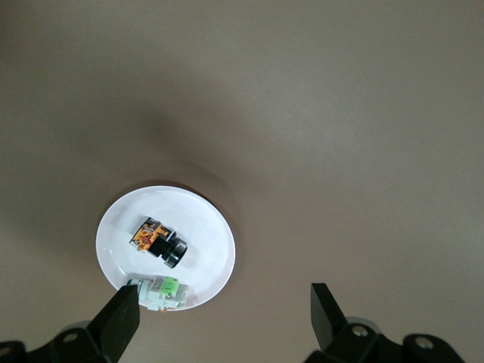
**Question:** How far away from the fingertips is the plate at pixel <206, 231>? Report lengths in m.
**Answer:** 0.234

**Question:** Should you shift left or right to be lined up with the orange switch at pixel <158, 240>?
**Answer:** left

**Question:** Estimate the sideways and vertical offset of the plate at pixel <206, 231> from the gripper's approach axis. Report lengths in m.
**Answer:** 0.038 left, 0.033 down

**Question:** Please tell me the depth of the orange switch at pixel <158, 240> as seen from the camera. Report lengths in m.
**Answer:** 0.368

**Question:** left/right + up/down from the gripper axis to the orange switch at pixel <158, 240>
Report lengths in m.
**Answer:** 0.095 left, 0.037 down

